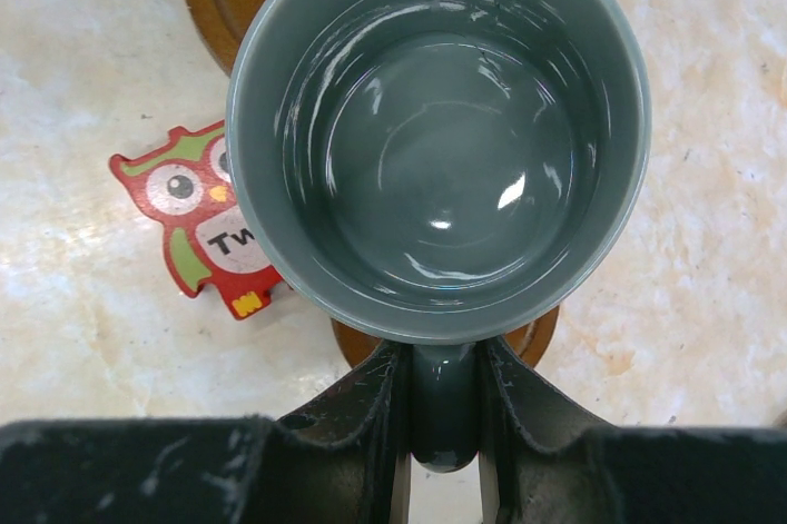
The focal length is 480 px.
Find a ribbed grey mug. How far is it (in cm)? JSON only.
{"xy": [439, 120], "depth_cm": 12.8}
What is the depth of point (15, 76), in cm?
16.1
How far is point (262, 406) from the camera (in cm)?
19.8
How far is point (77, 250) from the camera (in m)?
0.171
